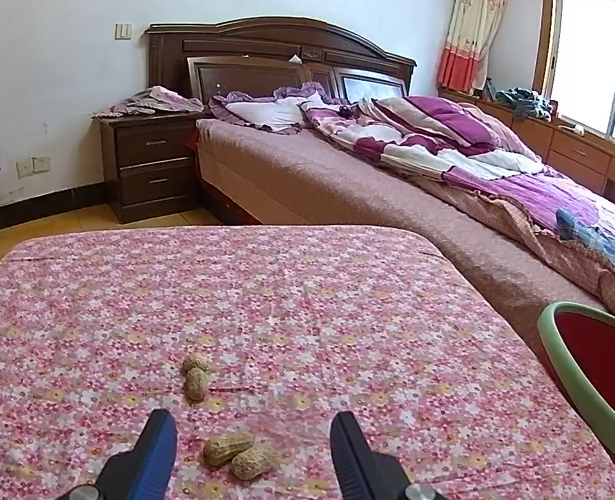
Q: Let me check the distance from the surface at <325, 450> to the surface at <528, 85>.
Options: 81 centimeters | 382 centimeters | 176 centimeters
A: 382 centimeters
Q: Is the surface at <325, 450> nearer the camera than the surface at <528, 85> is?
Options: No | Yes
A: Yes
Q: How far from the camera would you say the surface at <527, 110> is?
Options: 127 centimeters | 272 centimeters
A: 272 centimeters
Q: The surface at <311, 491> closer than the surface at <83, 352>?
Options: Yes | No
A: Yes
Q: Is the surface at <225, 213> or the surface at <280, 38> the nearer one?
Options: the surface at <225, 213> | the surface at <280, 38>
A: the surface at <225, 213>
